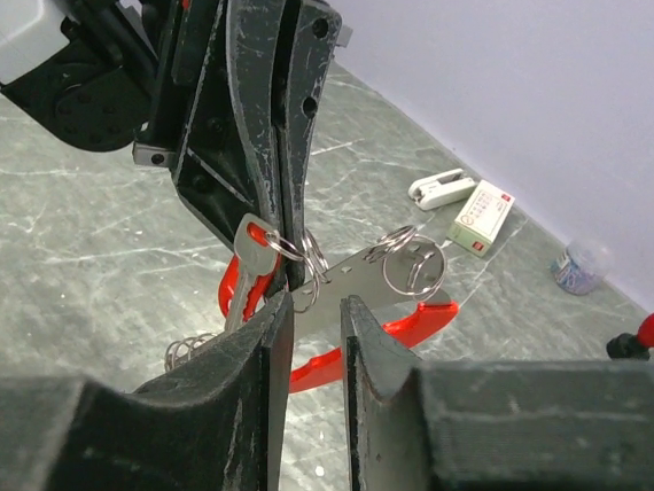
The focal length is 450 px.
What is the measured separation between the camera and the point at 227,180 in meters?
0.202

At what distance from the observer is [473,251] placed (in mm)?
591

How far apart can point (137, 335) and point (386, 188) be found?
0.381 metres

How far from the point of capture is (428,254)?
175 mm

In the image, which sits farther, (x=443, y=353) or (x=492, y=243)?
(x=492, y=243)

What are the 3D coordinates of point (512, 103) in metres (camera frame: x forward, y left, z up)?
(0.662, -0.275, 0.210)

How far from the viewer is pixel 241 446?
6.6 cm

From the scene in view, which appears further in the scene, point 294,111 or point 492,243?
point 492,243

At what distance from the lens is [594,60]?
557 millimetres

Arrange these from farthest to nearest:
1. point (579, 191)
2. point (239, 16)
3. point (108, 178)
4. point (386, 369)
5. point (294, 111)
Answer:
point (579, 191) > point (108, 178) > point (294, 111) > point (239, 16) > point (386, 369)

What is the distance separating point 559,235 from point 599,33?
273 mm

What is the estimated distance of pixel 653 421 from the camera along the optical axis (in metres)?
0.031

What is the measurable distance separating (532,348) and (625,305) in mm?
190

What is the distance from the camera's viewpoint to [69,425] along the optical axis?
3.2 centimetres

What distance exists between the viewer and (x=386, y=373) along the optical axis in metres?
0.080

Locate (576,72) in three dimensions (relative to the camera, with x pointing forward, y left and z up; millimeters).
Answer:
(579, -326, 225)

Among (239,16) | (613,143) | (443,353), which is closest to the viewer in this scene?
(239,16)

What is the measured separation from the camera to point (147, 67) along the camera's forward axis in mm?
260

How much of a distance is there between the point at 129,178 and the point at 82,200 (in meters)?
0.060

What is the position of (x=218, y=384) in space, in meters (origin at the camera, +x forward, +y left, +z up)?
(0.073, 0.018, -0.023)

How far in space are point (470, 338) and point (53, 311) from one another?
42.4cm

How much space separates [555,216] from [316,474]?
1.698ft

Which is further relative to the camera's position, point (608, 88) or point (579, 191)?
point (579, 191)
